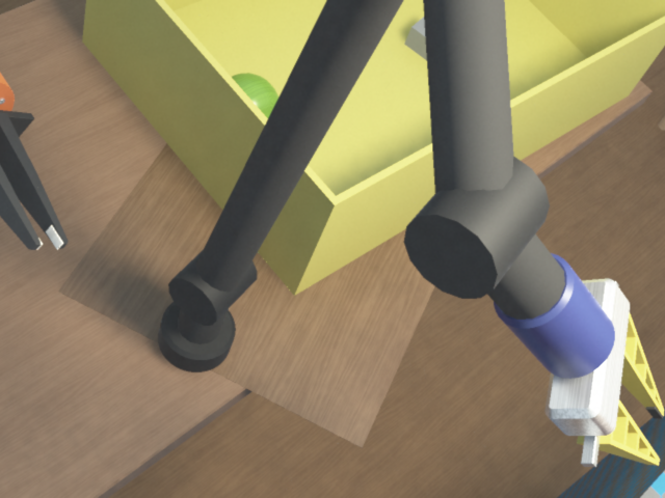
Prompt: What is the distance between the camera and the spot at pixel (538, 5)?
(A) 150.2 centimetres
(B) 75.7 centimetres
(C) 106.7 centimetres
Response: (A) 150.2 centimetres

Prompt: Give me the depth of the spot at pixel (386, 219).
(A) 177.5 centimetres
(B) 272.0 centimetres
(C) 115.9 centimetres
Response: (C) 115.9 centimetres

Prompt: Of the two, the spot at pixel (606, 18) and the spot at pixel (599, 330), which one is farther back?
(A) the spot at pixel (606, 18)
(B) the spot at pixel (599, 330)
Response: (A) the spot at pixel (606, 18)

